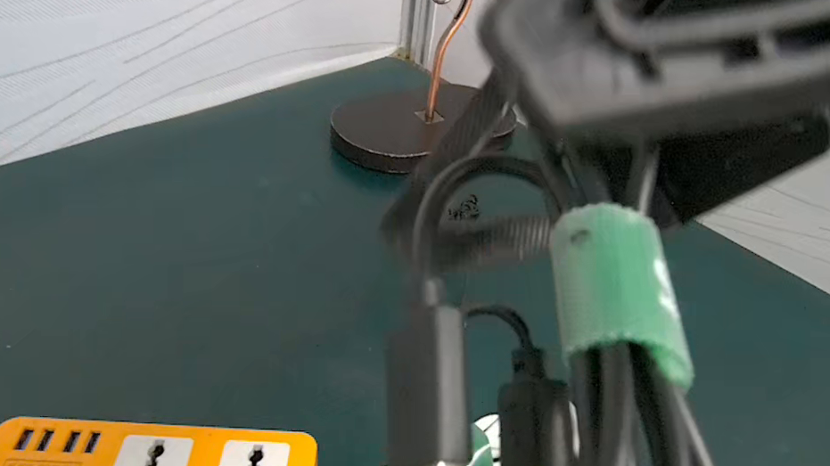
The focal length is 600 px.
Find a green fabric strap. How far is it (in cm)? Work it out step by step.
Position in the image: (630, 302)
Edge pixels: (558, 315), (672, 288)
Apparent span = √((672 - 558)² + (315 - 288)²) = 117 px
Actual span ≈ 1.5 cm
Depth = focal length × actual span / apparent span = 600 × 1.5 / 117 = 7.7 cm
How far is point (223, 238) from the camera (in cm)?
47.6
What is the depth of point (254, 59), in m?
0.642
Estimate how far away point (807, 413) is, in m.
0.461
